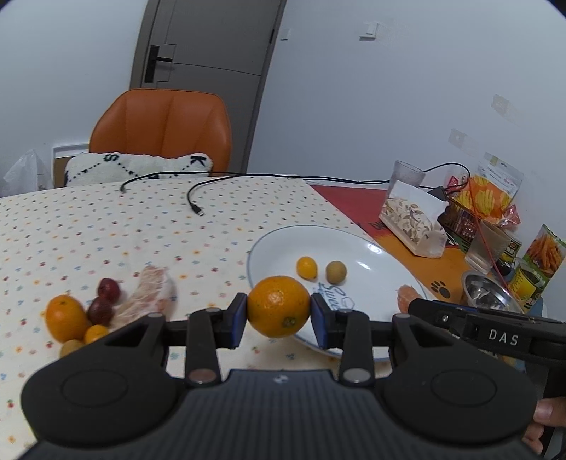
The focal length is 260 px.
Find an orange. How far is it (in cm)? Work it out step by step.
Location: (278, 302)
Edges: (278, 276), (278, 337)
Apparent size = 337 - 276 = 61 px
Actual size ≈ 3.5 cm
Distance from the camera = focal length · actual size / apparent size = 260 · 3.5 / 61 = 14.9 cm
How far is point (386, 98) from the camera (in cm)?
88.5
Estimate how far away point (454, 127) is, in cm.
67.9
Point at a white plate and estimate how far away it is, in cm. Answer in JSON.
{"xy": [376, 275], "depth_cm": 32.4}
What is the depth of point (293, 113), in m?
1.39
